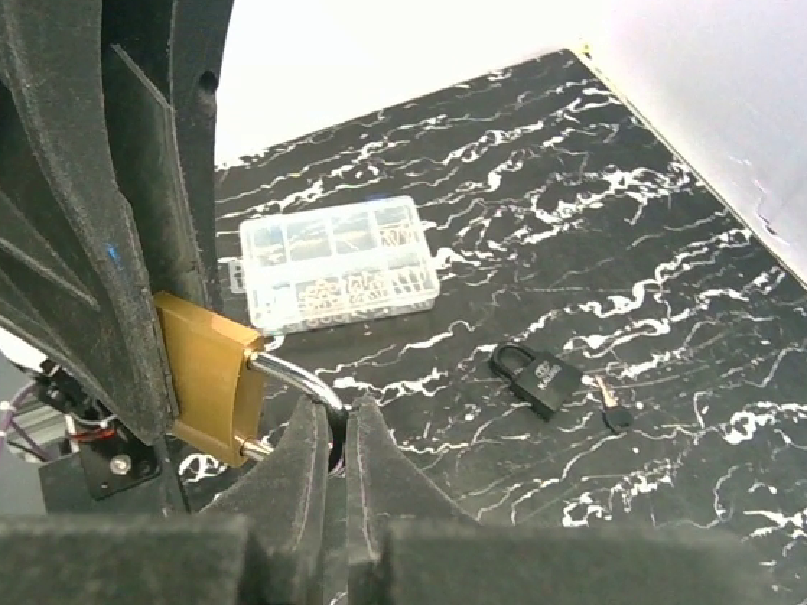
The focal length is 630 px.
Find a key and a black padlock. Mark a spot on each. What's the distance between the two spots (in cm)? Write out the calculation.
Key: pixel (618, 419), depth ≈ 62.1 cm
Black padlock: pixel (542, 380), depth ≈ 61.8 cm
Gap in the image plane ≈ 8.7 cm
Depth gap = 62.1 - 61.8 = 0.3 cm
Distance = √(gap in the image plane² + depth gap²) = √(8.7² + 0.3²) = 8.7 cm
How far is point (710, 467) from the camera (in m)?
0.594
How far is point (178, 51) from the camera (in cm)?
13.6
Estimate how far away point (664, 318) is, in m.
0.678
